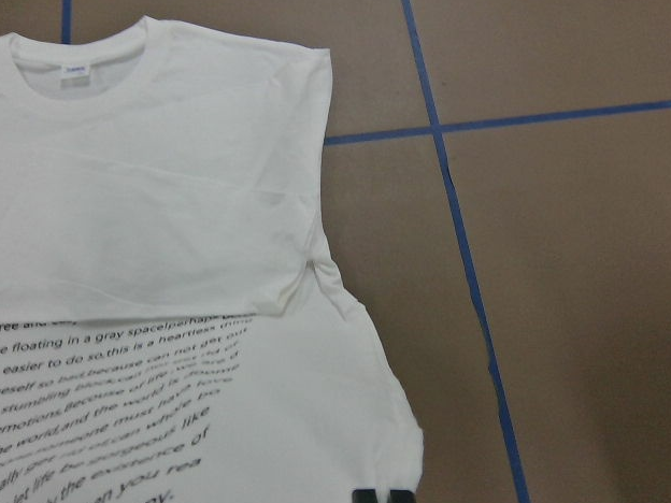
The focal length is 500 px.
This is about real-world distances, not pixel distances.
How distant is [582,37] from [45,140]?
2.028 feet

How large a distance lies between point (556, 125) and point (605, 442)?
0.330 meters

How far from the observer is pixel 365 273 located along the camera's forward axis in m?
0.485

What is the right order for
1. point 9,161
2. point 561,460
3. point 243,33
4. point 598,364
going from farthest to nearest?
point 243,33
point 9,161
point 598,364
point 561,460

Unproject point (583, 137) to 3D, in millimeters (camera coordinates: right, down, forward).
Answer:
(274, -127, 547)

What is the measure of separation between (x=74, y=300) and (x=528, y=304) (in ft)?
1.396

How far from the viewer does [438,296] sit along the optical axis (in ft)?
1.575

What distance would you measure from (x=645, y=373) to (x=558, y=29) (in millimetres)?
405

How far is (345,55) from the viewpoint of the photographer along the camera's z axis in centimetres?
57.1

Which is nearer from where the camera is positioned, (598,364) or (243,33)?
(598,364)

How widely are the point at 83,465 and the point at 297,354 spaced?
0.611 ft

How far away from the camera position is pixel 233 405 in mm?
416

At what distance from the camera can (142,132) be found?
1.719 feet

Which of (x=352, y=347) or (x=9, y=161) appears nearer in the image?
(x=352, y=347)

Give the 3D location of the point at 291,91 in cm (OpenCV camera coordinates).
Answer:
(-4.8, -17.6, 54.9)

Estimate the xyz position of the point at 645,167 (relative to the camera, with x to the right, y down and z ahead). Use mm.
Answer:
(338, -92, 538)

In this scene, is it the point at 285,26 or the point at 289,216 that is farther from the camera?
the point at 285,26

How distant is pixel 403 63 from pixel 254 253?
283 millimetres

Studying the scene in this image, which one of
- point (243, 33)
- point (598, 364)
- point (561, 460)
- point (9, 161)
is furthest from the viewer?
point (243, 33)

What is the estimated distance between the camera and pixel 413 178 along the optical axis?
1.712 feet

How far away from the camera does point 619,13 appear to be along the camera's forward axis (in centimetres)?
60.7

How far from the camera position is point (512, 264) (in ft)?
1.620

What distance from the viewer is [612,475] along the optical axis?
433 millimetres
